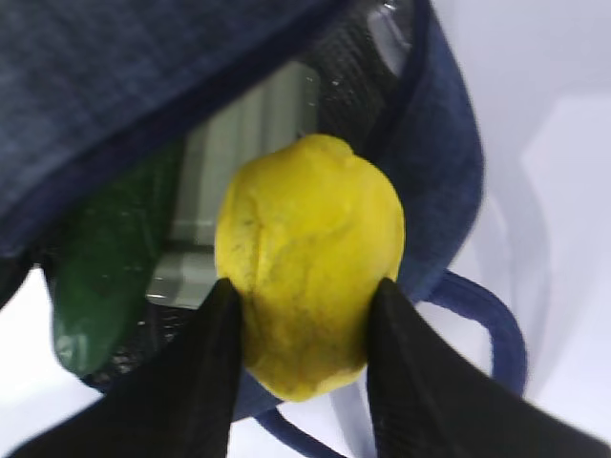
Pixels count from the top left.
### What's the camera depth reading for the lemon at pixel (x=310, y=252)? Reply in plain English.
The distance from the camera to the lemon at pixel (x=310, y=252) is 99mm.

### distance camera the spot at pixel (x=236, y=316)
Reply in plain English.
The z-distance from the camera to the spot at pixel (x=236, y=316) is 99mm.

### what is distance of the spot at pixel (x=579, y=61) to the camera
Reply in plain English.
The spot at pixel (x=579, y=61) is at a depth of 209mm.

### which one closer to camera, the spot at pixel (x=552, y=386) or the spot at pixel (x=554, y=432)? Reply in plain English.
Of the spot at pixel (x=552, y=386) and the spot at pixel (x=554, y=432), the one in front from the camera's view is the spot at pixel (x=554, y=432).

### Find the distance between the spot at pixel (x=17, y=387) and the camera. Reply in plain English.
The spot at pixel (x=17, y=387) lies at roughly 386mm from the camera.

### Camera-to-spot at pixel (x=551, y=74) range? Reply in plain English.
The range from the camera to the spot at pixel (x=551, y=74) is 214mm.

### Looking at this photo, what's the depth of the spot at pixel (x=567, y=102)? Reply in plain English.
Along the camera's viewing axis, the spot at pixel (x=567, y=102) is 212mm out.

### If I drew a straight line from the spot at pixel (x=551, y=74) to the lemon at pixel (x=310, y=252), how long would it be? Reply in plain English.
Going straight from the spot at pixel (x=551, y=74) to the lemon at pixel (x=310, y=252) covers 174mm.

